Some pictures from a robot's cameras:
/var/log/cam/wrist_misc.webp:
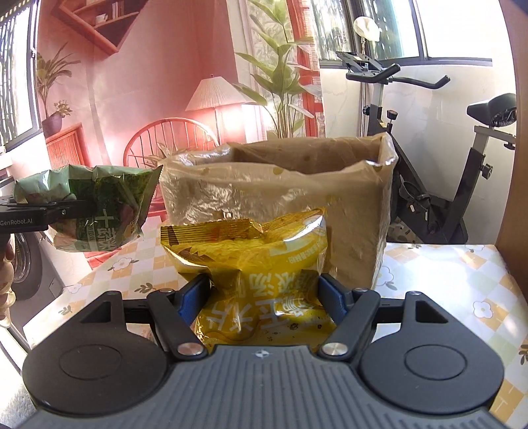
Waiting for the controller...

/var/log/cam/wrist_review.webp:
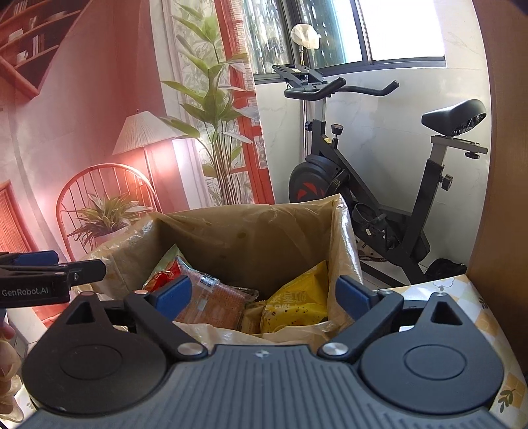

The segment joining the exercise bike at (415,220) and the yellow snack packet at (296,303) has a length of 0.758 m.
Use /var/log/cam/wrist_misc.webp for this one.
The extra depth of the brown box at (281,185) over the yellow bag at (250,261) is 0.097 m.
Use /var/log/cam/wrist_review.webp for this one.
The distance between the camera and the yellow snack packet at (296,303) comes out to 0.251 m.
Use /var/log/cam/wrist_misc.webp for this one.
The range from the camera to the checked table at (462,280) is 0.308 m.
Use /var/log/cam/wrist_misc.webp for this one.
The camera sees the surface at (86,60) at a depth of 0.620 m.
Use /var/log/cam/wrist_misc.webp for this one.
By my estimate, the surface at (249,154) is 0.445 m from the camera.
